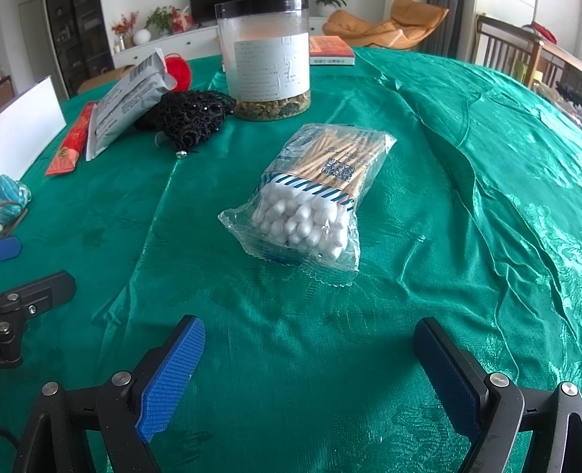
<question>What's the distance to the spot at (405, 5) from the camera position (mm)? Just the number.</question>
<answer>1587</answer>
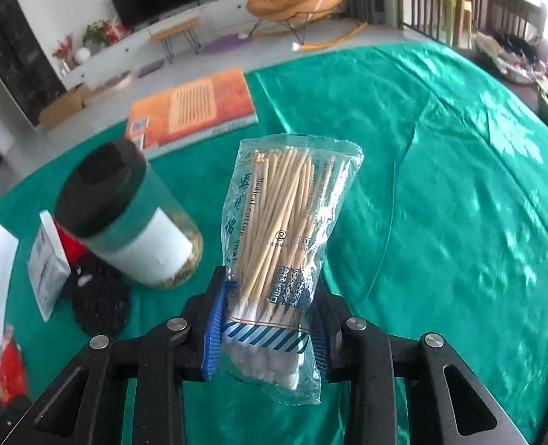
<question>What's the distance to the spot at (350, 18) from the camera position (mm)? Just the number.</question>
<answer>1832</answer>
